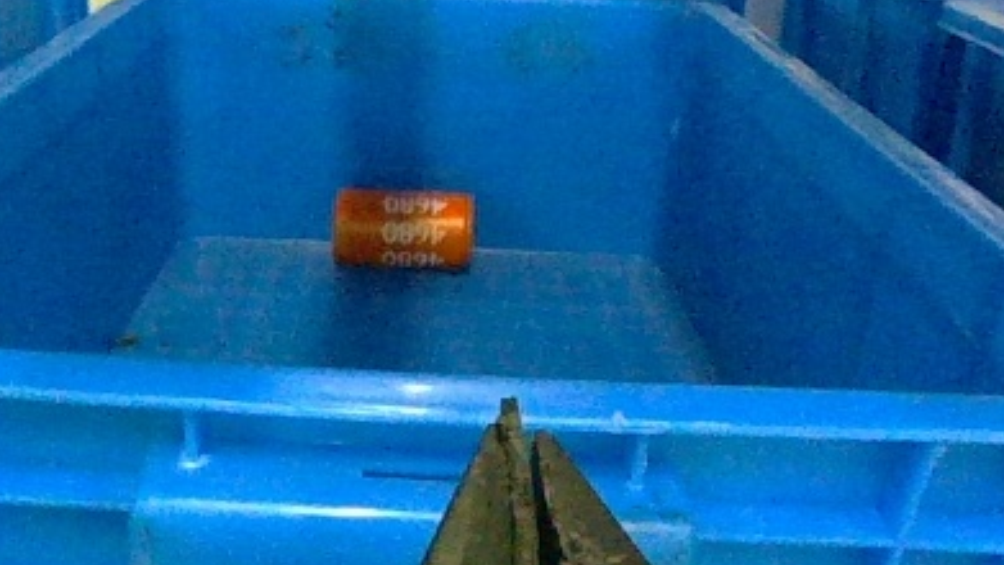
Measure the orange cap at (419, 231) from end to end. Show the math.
Actual size ≈ 7.7 cm
Edges: (335, 231), (473, 231)
Size in pixels = 473 − 335 = 138 px
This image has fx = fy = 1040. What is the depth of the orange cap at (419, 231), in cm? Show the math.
Depth = focal length × actual size ÷ size in pixels = 1040 × 7.7 ÷ 138 = 58.0 cm
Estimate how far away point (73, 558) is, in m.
0.213
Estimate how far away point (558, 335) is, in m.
0.544
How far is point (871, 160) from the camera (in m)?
0.340
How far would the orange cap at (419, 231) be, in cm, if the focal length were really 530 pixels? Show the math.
Depth = focal length × actual size ÷ size in pixels = 530 × 7.7 ÷ 138 = 29.6 cm
